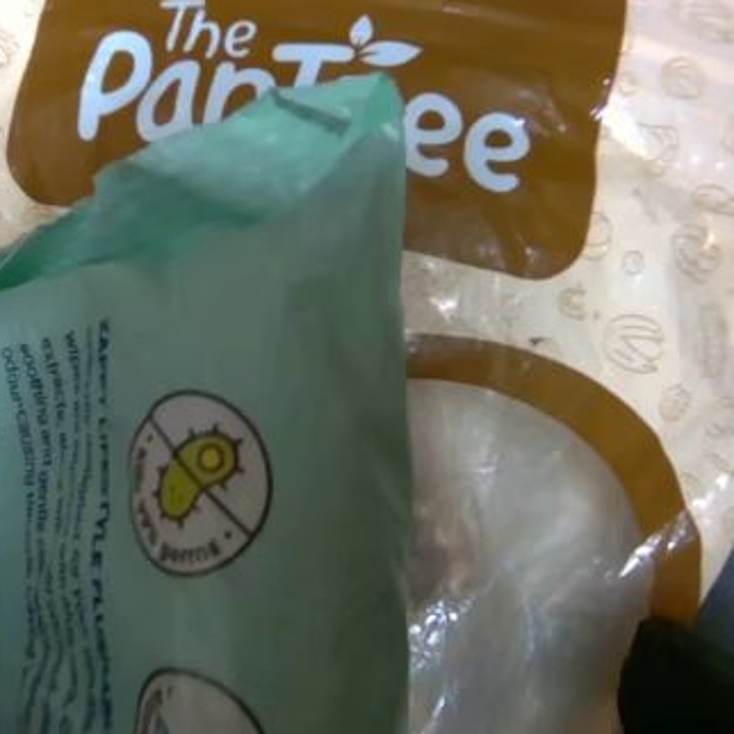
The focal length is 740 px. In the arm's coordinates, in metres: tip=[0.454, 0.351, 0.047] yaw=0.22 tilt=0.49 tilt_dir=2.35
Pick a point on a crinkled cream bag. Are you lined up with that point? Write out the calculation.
Crinkled cream bag: at (687, 135)
Spot straight below the gripper: (255, 650)
Error right in the picture ≈ 0.052 m
Error up in the picture ≈ 0.066 m
Picture right, in the arm's axes = (cos(yaw), sin(yaw)) = (cos(0.22), sin(0.22)) = (0.976, 0.218)
Picture up, in the arm's axes = (-sin(yaw), cos(yaw)) = (-0.218, 0.976)
Move = error right * picture right + error up * picture up = 0.052 * (0.976, 0.218) + 0.066 * (-0.218, 0.976) = (0.036, 0.076) m
Target = tip + move = (0.454, 0.351) + (0.036, 0.076) = (0.490, 0.427) m
Distance to move = sqrt(0.036^2 + 0.076^2) = 0.084 m
Lined up (within 0.02 m)? 0.084 >= 0.02, so no
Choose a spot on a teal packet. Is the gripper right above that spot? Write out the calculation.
Teal packet: at (140, 459)
Spot straight below the gripper: (255, 650)
Error right in the picture ≈ -0.007 m
Error up in the picture ≈ 0.027 m
Picture right, in the arm's axes = (cos(yaw), sin(yaw)) = (cos(0.22), sin(0.22)) = (0.976, 0.218)
Picture up, in the arm's axes = (-sin(yaw), cos(yaw)) = (-0.218, 0.976)
Move = error right * picture right + error up * picture up = -0.007 * (0.976, 0.218) + 0.027 * (-0.218, 0.976) = (-0.013, 0.025) m
Target = tip + move = (0.454, 0.351) + (-0.013, 0.025) = (0.441, 0.376) m
Distance to move = sqrt((-0.013)^2 + 0.025^2) = 0.028 m
Lined up (within 0.02 m)? 0.028 >= 0.02, so no
